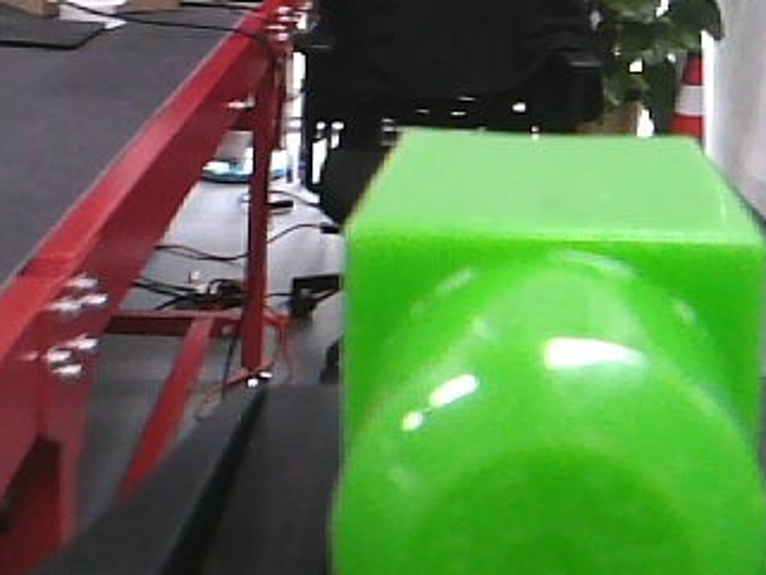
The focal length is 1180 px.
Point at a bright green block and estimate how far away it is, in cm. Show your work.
Pixel: (552, 437)
Edges: (342, 437), (757, 437)
Span in pixels = 757 - 342 = 415 px
True span ≈ 2.9 cm
Depth = focal length * true span / span in pixels = 1180 * 2.9 / 415 = 8.2 cm
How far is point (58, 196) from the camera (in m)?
1.053
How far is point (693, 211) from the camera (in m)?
0.097
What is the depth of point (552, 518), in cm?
7.8
